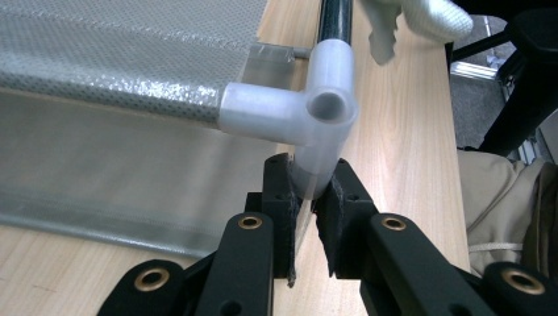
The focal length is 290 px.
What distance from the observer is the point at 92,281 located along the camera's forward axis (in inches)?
8.63

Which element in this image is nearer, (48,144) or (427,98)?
(48,144)

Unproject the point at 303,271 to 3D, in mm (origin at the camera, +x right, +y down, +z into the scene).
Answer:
(20, 92, 231)

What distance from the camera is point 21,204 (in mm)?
247

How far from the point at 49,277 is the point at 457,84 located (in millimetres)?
1465

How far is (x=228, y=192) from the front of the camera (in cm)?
26.3

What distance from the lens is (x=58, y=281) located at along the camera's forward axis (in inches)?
8.58

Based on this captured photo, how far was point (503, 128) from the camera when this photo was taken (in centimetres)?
50.1

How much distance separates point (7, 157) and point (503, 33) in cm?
152.1

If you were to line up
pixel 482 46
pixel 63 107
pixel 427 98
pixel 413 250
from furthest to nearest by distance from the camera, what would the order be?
pixel 482 46, pixel 427 98, pixel 63 107, pixel 413 250

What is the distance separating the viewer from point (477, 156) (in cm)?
40.5

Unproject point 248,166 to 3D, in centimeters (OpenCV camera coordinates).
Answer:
(-3.0, 0.8, 27.8)

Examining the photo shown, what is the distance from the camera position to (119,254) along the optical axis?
0.23m

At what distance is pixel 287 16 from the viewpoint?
40.4cm

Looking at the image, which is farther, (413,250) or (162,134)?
(162,134)

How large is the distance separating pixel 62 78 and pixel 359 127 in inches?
11.01

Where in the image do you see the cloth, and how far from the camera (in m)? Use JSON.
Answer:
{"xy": [420, 16], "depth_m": 0.172}

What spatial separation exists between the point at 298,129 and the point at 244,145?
226 mm
